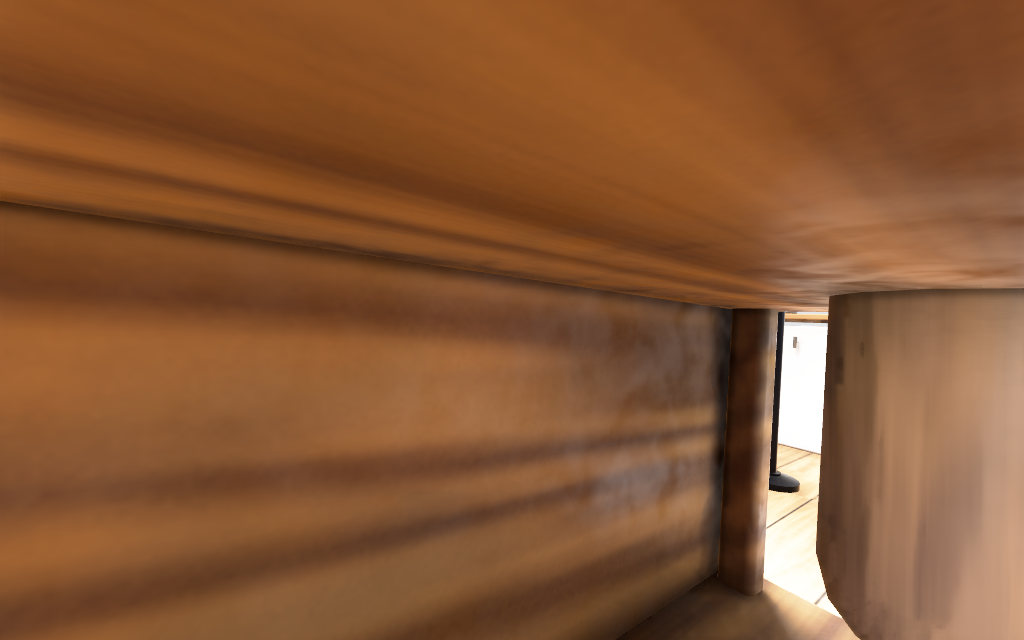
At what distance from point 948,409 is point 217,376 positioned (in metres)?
0.278

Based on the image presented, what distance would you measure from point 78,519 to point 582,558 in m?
0.234

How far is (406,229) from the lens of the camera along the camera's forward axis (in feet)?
0.354

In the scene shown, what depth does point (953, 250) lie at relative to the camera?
95 millimetres

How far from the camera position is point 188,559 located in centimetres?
12.8

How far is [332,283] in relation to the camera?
152 mm

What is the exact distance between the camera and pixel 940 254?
100 mm

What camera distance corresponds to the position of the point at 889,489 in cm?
16.7

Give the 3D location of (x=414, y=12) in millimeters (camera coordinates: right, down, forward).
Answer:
(-8, -25, 31)

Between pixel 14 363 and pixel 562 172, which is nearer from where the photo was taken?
pixel 562 172

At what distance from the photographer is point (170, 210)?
0.336 ft

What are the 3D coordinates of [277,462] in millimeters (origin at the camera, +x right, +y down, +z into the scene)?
(-88, 53, 142)

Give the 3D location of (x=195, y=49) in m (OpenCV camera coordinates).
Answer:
(-0.031, -0.026, 0.037)

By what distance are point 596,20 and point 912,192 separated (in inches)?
2.55

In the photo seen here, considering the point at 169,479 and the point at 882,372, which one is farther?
the point at 882,372

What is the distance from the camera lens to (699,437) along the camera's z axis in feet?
1.052

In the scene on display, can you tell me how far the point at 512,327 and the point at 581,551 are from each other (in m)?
0.153

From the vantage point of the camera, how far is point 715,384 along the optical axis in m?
0.334

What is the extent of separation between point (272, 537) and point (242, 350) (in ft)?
0.232

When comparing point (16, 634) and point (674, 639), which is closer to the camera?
point (16, 634)

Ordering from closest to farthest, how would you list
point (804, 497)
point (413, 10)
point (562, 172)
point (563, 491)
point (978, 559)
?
point (413, 10)
point (562, 172)
point (978, 559)
point (563, 491)
point (804, 497)

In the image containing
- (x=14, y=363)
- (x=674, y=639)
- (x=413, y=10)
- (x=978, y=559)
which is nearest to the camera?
(x=413, y=10)

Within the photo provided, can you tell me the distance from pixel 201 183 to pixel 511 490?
0.187 meters
